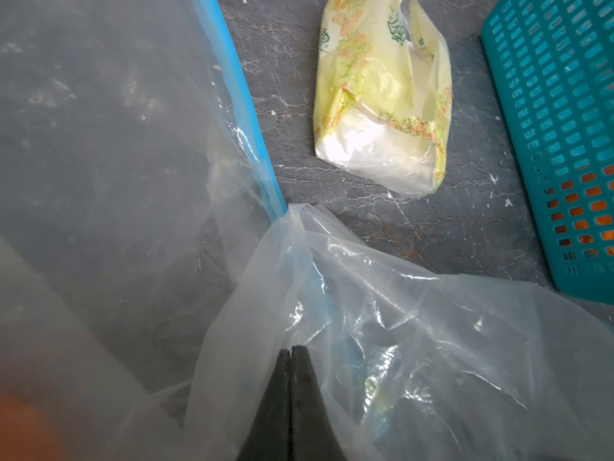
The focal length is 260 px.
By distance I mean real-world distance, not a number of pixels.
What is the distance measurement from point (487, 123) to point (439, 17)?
11.6 centimetres

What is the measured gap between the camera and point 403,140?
142mm

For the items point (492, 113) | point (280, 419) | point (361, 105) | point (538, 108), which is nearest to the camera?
point (280, 419)

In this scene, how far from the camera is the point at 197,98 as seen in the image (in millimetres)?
133

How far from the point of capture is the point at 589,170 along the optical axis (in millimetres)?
206

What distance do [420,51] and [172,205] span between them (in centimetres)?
16.9

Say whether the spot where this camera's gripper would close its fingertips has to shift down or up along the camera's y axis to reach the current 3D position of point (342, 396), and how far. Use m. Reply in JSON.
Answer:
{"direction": "down", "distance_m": 0.032}

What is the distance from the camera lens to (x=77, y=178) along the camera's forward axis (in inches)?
4.03

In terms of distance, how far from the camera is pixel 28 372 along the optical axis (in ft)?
0.279

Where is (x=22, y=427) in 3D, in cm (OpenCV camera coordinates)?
(-9.5, 6.1, 8.2)

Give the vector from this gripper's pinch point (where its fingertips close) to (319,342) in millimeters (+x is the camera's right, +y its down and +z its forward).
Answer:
(12, 5, 35)

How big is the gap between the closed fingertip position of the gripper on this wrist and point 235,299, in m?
0.040

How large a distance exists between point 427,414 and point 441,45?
0.702 feet

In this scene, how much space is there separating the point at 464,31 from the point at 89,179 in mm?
368

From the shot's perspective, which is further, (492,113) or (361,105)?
(492,113)

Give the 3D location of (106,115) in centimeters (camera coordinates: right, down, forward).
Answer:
(-9.3, -5.0, 11.2)

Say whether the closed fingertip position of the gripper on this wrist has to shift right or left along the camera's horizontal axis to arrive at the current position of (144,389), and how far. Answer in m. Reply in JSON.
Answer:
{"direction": "left", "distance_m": 0.058}

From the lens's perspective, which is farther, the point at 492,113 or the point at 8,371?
the point at 492,113

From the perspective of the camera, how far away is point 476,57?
0.282m

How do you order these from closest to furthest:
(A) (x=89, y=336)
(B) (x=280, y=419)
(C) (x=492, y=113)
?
(B) (x=280, y=419)
(A) (x=89, y=336)
(C) (x=492, y=113)

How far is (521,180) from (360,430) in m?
0.258

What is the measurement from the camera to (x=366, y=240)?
0.161 meters

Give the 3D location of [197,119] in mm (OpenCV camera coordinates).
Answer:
(-58, -55, 130)

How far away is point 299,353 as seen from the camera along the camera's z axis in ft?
0.300

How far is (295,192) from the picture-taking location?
0.147 m

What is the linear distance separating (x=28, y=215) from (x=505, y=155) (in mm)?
345

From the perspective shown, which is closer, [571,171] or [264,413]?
[264,413]
